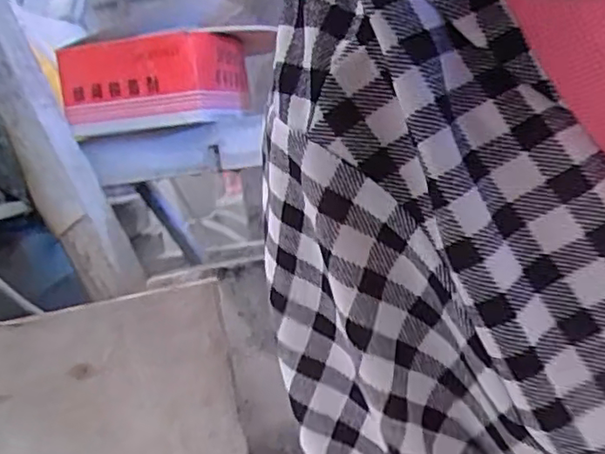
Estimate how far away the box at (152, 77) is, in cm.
88.1
